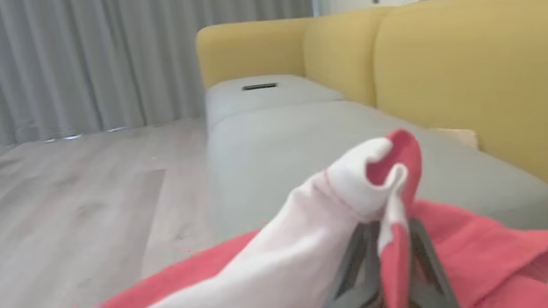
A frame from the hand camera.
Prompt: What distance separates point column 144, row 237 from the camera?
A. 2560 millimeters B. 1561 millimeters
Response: B

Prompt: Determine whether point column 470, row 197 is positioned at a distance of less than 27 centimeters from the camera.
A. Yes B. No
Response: B

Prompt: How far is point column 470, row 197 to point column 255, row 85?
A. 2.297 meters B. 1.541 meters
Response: B

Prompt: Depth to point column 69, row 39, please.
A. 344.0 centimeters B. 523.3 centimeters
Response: A

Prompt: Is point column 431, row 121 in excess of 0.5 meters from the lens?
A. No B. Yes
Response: B

